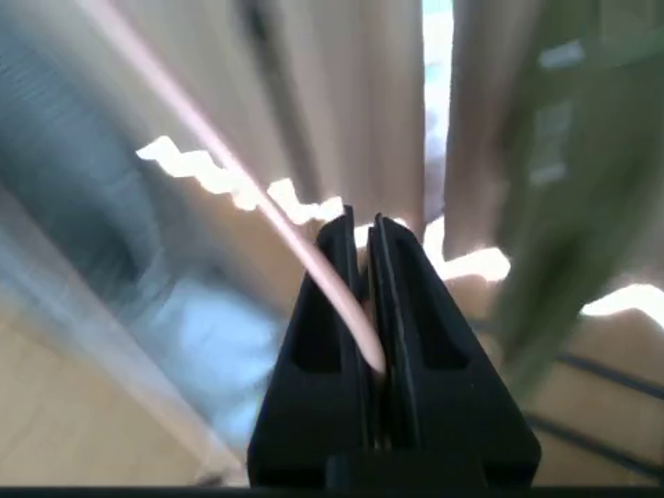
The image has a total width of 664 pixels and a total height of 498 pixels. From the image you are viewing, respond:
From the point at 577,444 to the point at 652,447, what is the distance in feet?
0.439

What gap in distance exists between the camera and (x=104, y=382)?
1157 millimetres

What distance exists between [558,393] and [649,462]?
0.190 metres

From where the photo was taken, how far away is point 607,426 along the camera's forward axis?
2.958ft

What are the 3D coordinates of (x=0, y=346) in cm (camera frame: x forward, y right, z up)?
(126.2, -93.4, -27.5)

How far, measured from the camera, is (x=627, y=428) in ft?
2.937

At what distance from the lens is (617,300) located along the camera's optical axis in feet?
3.302

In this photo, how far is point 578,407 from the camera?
36.53 inches

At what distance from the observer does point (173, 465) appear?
102.3 centimetres

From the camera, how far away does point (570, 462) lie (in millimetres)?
884

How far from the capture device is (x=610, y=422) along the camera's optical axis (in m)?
0.904

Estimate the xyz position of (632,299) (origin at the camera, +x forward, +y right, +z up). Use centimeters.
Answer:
(100.0, 66.5, -11.2)

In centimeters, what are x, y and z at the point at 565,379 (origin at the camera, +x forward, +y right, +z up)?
(95.6, 49.3, -27.7)

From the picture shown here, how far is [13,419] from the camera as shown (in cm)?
115.1
